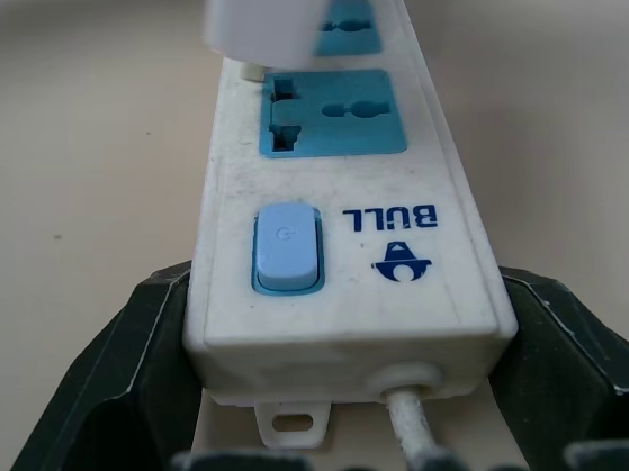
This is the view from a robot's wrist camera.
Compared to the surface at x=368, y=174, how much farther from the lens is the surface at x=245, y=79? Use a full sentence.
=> The depth gap between the surface at x=368, y=174 and the farther surface at x=245, y=79 is 2.3 cm.
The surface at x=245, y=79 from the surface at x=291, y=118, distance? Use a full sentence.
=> The 3D distance between the surface at x=245, y=79 and the surface at x=291, y=118 comes to 2.2 cm.
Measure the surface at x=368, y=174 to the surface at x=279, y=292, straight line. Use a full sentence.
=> distance from the surface at x=368, y=174 to the surface at x=279, y=292 is roughly 3.2 cm
